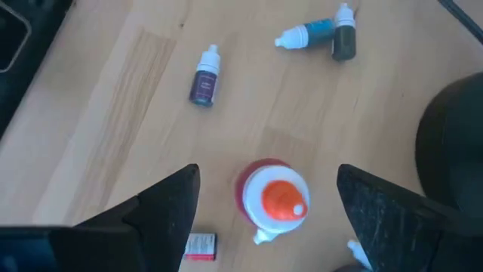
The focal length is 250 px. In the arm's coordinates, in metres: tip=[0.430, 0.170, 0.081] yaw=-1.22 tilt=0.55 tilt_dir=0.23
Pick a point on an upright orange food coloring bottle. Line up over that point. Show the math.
Upright orange food coloring bottle: at (273, 198)
Spot straight below the gripper: (264, 177)
Gap right in the image ≈ 0.000 m
Gap up in the image ≈ -0.008 m
Image right, in the arm's axes = (cos(yaw), sin(yaw)) = (cos(-1.22), sin(-1.22)) = (0.344, -0.939)
Image up, in the arm's axes = (-sin(yaw), cos(yaw)) = (0.939, 0.344)
Move = gap right × image right + gap up × image up = 0.000 × (0.344, -0.939) + (-0.008) × (0.939, 0.344) = (-0.008, -0.003) m
Goal = tip + move = (0.430, 0.170) + (-0.008, -0.003) = (0.422, 0.167) m
Distance to move = √((-0.008)² + (-0.003)²) = 0.009 m
Lined up before the move (within 0.02 m)? 0.009 < 0.02, so yes
